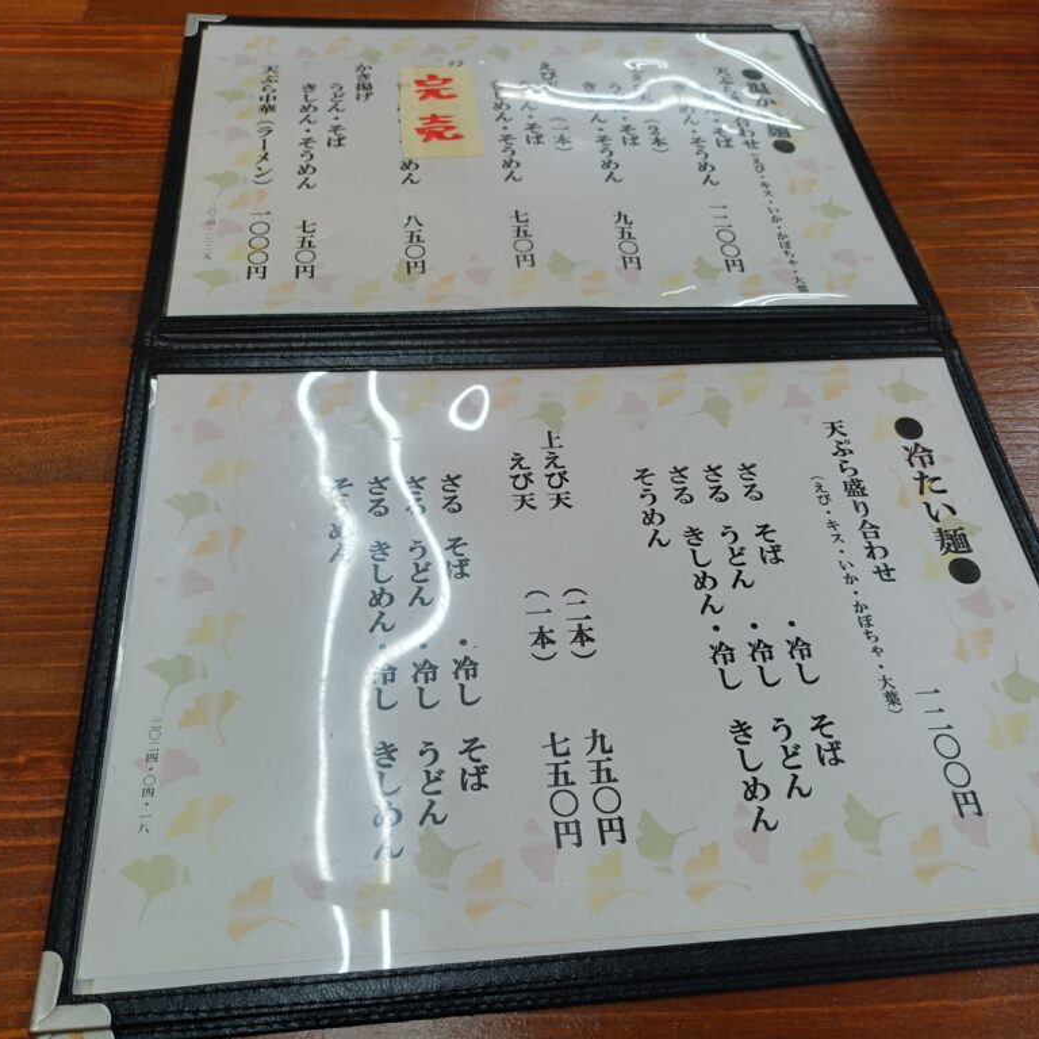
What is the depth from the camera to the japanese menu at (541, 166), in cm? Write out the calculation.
Edge pixels: (182, 175), (852, 161)
Physical size across the view ~ 30.0 cm
Size in the image = sqrt((852 - 182)**2 + (175 - 161)**2) = 670 px
Focal length ~ 1000 px
Depth = focal length * physical size / size in the image = 1000 * 30.0 / 670 = 44.8 cm
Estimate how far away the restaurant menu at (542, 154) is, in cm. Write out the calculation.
Edge pixels: (181, 186), (858, 172)
Physical size across the view ~ 30.3 cm
Size in the image = sqrt((858 - 181)**2 + (186 - 172)**2) = 677 px
Depth = focal length * physical size / size in the image = 1000 * 30.3 / 677 = 44.8 cm
